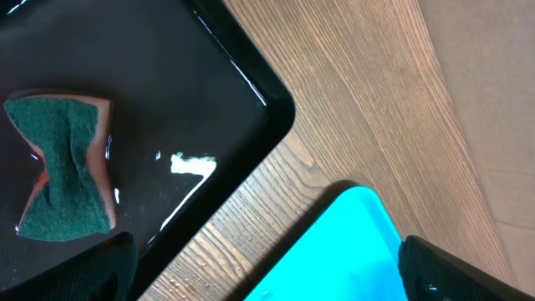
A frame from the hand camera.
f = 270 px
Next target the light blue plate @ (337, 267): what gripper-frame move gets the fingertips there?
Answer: 85 mm right, 202 mm down and 165 mm forward
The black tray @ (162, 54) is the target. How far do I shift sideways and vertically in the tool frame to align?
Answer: 81 mm left and 47 mm up
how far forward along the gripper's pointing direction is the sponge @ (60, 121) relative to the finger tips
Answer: Roughly 81 mm
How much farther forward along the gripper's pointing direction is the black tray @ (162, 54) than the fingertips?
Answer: Roughly 150 mm
